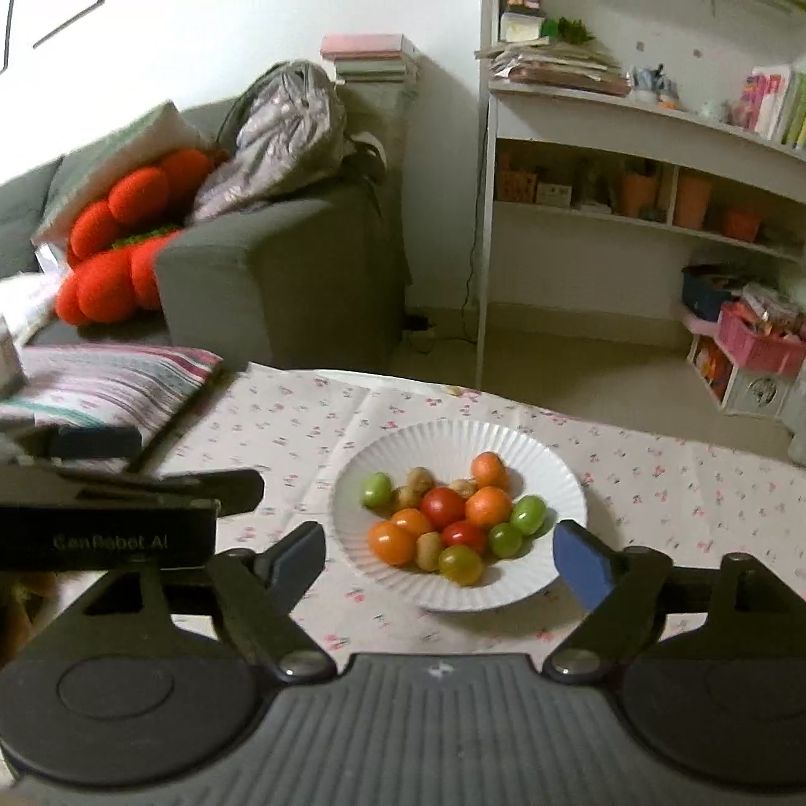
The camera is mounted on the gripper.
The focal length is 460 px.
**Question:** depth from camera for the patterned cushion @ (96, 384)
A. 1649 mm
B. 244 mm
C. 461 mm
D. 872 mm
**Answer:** C.

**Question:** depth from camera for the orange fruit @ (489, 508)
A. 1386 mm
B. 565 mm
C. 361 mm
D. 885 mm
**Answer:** C.

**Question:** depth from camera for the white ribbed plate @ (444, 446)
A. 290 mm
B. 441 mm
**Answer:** B.

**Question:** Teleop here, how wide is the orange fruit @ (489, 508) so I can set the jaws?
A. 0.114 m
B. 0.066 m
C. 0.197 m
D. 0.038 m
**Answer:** D.

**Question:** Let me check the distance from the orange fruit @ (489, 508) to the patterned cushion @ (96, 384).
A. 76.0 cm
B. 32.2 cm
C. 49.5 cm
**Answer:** C.

